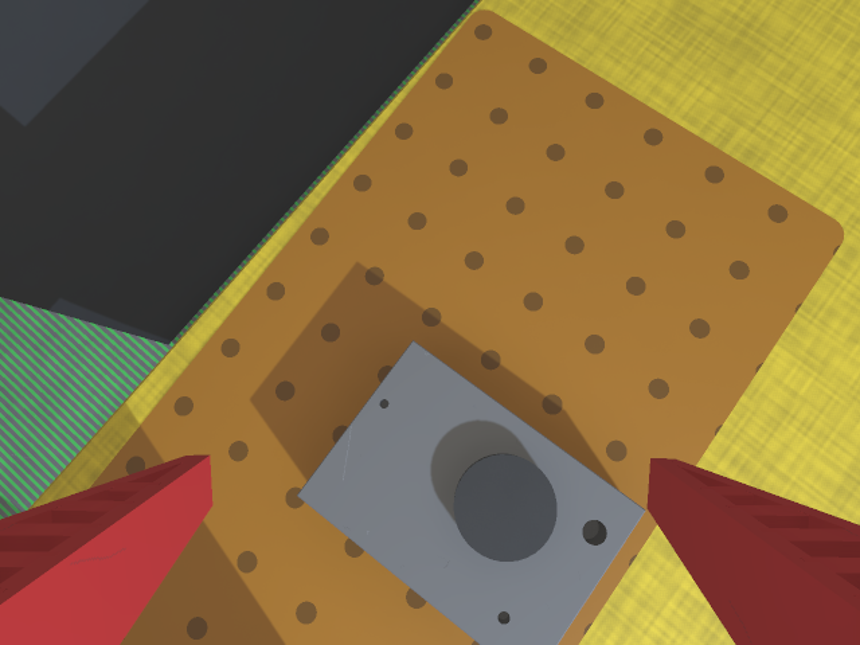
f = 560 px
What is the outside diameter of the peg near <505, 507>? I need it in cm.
4.5 cm.

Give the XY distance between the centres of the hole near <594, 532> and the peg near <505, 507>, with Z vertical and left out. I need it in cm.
4.2 cm.

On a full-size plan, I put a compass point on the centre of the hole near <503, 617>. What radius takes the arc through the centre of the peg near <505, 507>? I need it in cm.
4.7 cm.

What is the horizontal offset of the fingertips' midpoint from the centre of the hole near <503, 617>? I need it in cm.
7.4 cm.

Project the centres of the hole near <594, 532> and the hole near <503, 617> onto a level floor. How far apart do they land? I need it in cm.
5.4 cm.

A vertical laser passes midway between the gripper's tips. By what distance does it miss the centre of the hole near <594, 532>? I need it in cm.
7.5 cm.

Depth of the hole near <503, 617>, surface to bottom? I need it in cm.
0.7 cm.

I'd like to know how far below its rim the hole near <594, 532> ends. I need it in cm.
1.5 cm.

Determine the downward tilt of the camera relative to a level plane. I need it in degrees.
79°.

